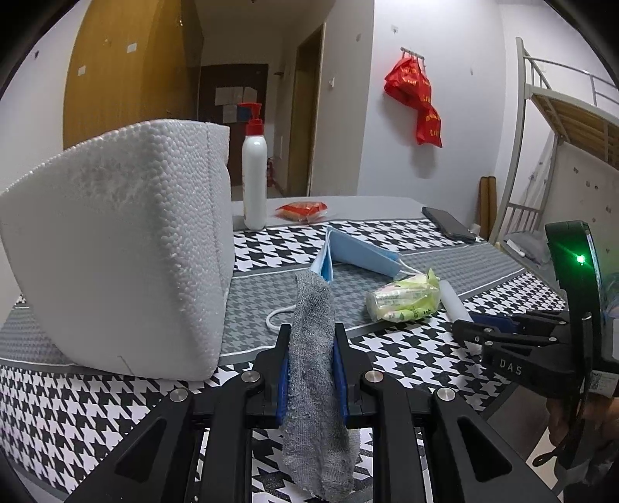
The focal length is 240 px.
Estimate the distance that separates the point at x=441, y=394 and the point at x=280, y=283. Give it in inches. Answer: about 8 in
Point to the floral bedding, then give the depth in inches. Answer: not in the image
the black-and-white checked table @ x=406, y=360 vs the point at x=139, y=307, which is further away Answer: the black-and-white checked table @ x=406, y=360
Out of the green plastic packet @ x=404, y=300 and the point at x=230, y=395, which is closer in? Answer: the point at x=230, y=395
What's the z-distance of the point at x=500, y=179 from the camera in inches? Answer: about 66 in
